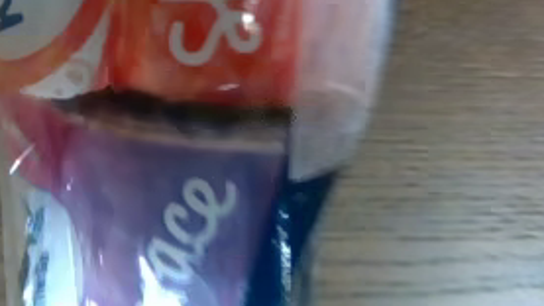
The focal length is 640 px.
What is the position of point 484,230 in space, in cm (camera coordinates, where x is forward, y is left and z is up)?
(17.1, -5.3, -2.0)

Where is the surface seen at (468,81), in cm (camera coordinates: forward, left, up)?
(15.7, -4.5, 1.7)

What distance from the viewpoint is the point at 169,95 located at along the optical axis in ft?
0.291

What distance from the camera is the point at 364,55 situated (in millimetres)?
94

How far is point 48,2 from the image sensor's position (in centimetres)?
8.3

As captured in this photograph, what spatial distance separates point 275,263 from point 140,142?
0.028m

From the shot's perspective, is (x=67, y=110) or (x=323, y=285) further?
(x=323, y=285)

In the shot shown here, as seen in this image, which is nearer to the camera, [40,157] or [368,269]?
[40,157]

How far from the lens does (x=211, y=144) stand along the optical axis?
89 millimetres

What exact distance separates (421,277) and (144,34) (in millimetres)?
116

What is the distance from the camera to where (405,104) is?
15.8 cm

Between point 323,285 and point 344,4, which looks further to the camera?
point 323,285

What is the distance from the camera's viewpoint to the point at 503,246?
0.569ft

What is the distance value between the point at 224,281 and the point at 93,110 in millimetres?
32

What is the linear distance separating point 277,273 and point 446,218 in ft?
0.268

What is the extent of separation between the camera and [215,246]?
9.4cm

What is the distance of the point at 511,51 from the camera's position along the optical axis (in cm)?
15.6

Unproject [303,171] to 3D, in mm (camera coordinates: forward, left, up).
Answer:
(92, -4, -3)

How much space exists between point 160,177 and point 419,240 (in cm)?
9.8

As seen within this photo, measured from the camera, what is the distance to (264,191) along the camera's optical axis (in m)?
0.091
